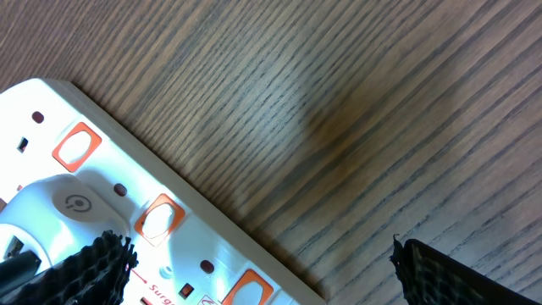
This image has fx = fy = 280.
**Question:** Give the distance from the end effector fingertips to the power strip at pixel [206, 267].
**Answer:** ~4.6 cm.

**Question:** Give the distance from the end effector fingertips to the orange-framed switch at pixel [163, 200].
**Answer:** ~6.2 cm.

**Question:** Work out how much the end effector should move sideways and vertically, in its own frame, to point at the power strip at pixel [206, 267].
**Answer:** Left by 2.9 cm and down by 3.0 cm.

